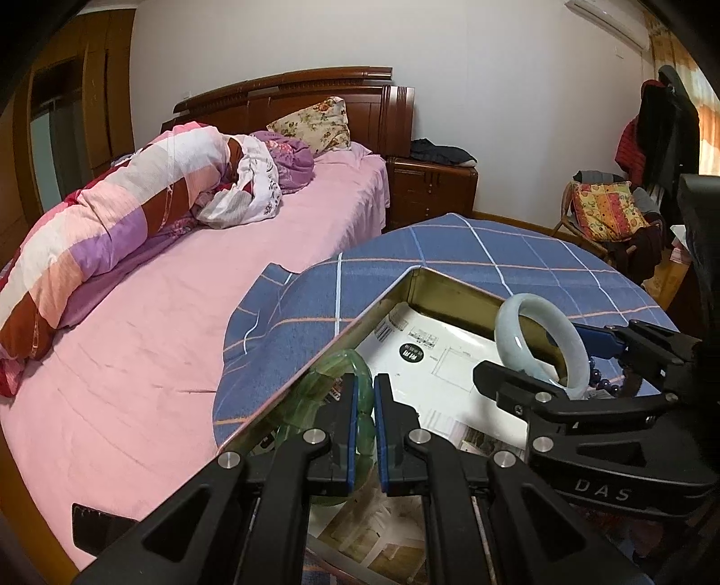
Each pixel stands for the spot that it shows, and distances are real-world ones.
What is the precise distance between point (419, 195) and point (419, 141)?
18.30 inches

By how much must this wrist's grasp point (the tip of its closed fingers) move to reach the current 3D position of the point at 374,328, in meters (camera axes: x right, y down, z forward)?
(0.009, -0.022, 0.073)

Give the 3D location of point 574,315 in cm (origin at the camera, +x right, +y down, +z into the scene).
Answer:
(24.0, 0.5, 24.8)

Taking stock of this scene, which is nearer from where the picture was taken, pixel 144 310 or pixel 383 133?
pixel 144 310

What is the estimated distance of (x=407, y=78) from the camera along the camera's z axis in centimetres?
132.2

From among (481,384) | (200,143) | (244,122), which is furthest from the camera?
(244,122)

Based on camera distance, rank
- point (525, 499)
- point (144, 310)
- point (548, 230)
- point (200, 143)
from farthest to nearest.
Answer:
point (548, 230) > point (200, 143) > point (144, 310) > point (525, 499)

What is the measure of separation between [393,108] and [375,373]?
1697 mm

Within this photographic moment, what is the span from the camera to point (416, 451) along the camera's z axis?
7.2cm

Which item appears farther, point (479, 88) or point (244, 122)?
point (244, 122)

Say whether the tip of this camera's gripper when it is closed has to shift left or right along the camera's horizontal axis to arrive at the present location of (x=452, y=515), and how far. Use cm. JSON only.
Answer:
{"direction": "right", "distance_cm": 2.0}

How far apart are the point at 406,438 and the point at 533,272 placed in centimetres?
31.7

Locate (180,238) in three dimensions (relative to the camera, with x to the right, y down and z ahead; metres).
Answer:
(-0.541, -0.216, 0.675)

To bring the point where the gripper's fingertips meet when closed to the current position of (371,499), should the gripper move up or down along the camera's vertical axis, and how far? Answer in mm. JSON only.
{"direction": "down", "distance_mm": 63}

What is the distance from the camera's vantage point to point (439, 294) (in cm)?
22.2

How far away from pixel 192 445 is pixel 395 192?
157.1 cm

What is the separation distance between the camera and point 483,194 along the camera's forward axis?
1.78 m

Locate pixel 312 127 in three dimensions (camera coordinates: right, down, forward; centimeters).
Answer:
(-28.1, -102.8, 128.9)

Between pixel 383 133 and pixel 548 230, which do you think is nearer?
pixel 383 133

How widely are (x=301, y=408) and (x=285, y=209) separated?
816 mm

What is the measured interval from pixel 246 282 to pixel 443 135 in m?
1.73

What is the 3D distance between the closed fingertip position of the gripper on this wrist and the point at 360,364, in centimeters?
1.2

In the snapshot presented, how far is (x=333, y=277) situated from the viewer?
0.27m

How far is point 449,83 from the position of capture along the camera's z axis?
129.4 centimetres

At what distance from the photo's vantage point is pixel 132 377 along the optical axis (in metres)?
0.32

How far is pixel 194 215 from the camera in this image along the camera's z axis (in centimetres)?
69.6

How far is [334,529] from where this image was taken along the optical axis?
4.12 inches
